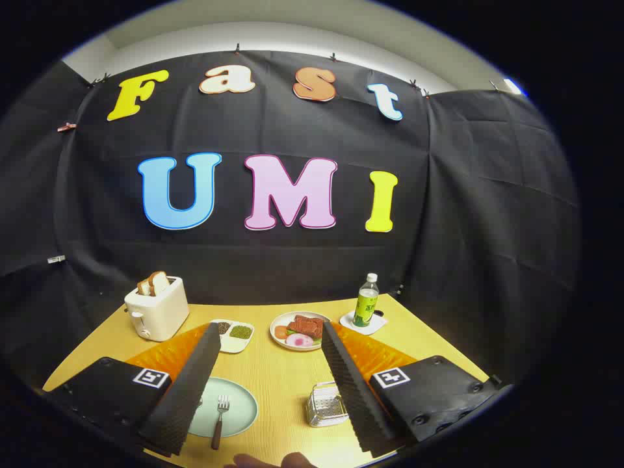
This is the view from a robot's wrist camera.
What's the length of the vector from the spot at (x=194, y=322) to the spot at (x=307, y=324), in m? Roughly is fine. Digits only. 0.38
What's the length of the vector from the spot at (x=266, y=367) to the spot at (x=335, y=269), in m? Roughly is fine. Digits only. 0.52
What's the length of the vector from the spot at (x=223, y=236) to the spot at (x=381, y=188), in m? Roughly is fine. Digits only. 0.66
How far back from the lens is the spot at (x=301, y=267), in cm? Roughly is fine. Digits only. 81
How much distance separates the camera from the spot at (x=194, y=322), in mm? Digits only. 578
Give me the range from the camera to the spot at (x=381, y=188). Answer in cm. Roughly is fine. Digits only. 84
